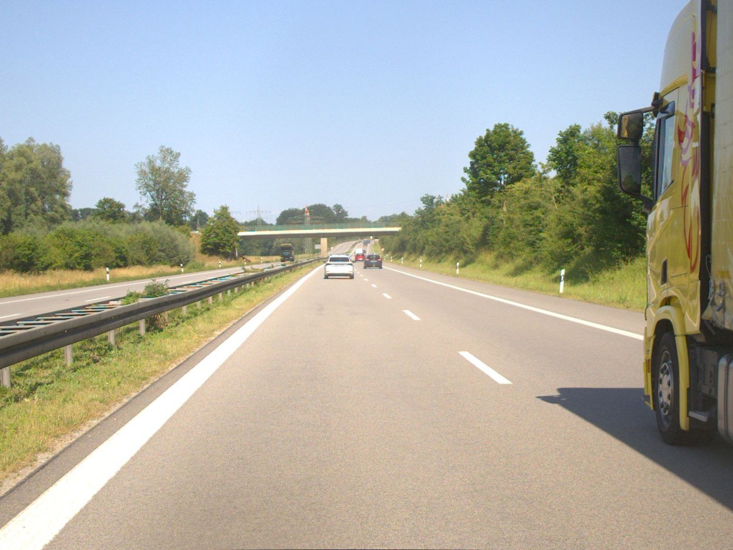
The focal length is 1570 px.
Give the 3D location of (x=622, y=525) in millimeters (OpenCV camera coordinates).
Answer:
(1429, 1389, 8773)

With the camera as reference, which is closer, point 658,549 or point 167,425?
point 658,549

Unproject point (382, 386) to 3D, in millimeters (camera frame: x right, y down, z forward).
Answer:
(184, 1238, 17600)

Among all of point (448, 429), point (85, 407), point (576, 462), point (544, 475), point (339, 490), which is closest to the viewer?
point (339, 490)

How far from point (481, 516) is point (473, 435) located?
3936mm

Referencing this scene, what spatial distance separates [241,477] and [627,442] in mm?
3638

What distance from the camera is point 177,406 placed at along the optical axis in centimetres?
1523

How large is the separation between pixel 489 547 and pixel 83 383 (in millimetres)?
9660

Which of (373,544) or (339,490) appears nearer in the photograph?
(373,544)

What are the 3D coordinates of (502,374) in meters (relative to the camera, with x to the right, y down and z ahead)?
(1.67, 1.22, 19.31)

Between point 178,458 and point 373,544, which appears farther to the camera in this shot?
point 178,458

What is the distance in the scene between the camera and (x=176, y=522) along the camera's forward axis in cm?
872

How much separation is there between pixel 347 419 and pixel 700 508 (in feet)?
17.3

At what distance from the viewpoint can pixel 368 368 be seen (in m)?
20.1

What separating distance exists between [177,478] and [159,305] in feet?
51.8

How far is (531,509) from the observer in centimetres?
929

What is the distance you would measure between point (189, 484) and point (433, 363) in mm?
11199

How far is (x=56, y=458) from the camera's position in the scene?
11533 millimetres

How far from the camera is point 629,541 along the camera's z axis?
829 centimetres

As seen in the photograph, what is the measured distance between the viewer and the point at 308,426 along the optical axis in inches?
540

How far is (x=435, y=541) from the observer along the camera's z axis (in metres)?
8.23

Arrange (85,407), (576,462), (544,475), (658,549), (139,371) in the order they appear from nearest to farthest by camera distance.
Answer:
(658,549)
(544,475)
(576,462)
(85,407)
(139,371)

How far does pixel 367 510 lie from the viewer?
9242mm
